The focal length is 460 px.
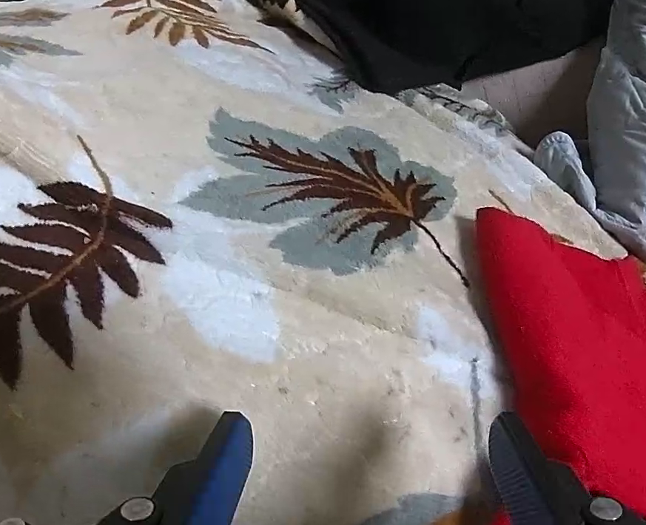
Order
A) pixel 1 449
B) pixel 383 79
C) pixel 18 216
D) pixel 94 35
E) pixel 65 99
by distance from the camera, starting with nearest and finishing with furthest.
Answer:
1. pixel 1 449
2. pixel 18 216
3. pixel 65 99
4. pixel 94 35
5. pixel 383 79

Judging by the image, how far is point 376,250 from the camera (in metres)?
0.206

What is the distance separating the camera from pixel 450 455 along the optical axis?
0.153 meters

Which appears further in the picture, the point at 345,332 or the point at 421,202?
the point at 421,202

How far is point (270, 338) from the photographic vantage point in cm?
15.5

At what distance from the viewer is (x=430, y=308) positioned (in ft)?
0.641

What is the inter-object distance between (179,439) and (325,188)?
0.142m

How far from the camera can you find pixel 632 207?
11.97 inches

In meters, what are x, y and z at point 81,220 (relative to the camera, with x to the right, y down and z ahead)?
(-0.091, -0.017, 0.154)

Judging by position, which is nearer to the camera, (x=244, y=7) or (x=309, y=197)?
(x=309, y=197)

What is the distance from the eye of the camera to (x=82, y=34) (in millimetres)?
236

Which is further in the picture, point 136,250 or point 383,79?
point 383,79

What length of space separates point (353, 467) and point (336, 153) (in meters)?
0.172

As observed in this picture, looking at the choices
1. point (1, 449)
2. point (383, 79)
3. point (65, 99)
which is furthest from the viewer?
point (383, 79)

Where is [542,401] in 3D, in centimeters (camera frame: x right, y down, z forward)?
(9.0, 5.6, 16.4)

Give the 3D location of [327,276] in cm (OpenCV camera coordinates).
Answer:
(0.2, 0.6, 18.4)

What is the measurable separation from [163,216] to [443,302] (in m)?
0.127

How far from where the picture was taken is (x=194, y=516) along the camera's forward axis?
0.072m

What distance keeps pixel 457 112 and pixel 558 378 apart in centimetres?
26.8

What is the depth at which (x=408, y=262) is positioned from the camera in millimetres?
210

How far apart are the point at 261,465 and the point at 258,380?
0.094 feet

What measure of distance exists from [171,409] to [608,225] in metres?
0.346

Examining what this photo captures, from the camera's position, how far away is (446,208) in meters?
0.260
